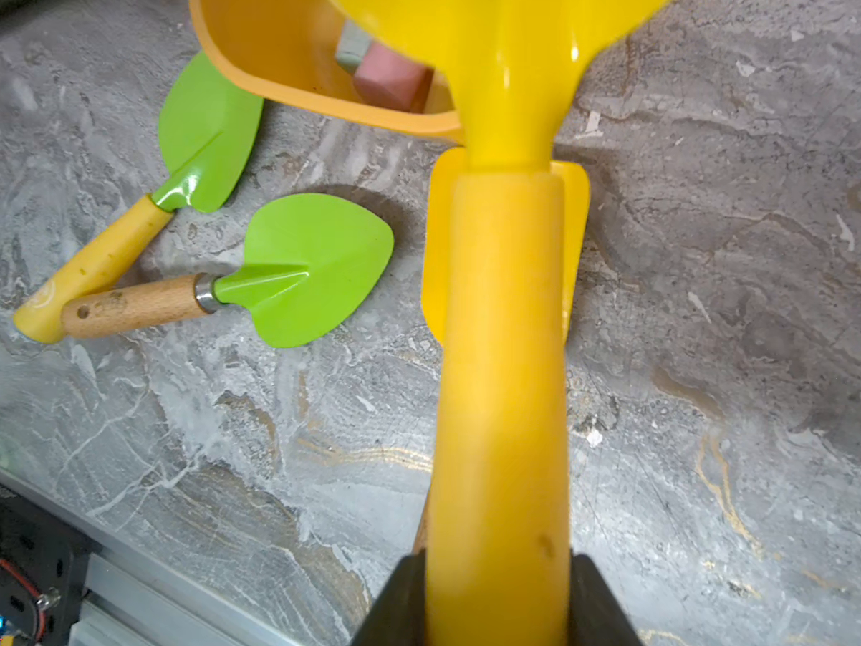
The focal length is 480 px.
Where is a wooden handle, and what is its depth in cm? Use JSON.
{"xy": [119, 310], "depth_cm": 25.6}
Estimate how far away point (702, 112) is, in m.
0.192
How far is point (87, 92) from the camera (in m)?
0.311
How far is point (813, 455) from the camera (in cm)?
17.8
